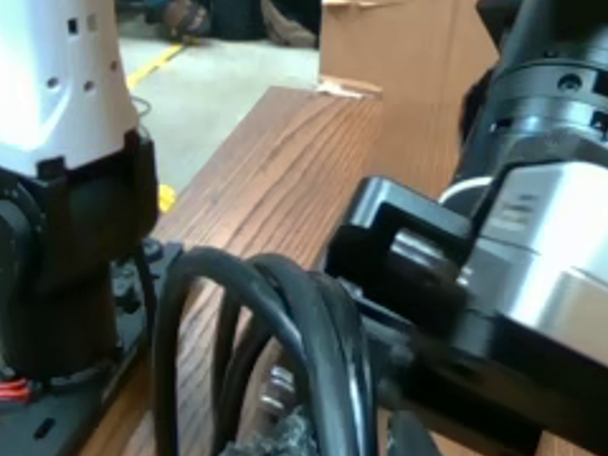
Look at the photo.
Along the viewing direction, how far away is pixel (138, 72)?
130.8 inches
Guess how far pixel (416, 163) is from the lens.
32.1 inches
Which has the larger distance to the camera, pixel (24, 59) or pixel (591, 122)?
pixel (24, 59)
